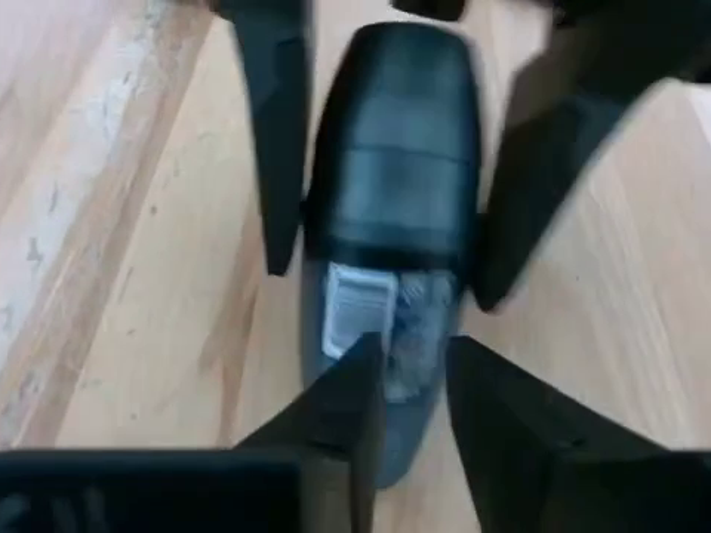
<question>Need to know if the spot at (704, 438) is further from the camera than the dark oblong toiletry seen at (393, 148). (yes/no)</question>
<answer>yes</answer>
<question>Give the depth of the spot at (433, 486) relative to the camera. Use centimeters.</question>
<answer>about 13.1 centimeters</answer>
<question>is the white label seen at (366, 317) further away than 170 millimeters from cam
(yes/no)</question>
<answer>no</answer>
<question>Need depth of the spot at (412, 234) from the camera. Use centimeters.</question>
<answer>about 10.6 centimeters</answer>
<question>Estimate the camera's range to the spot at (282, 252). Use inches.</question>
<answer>about 4.4 inches</answer>
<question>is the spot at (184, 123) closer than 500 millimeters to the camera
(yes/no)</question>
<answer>yes</answer>
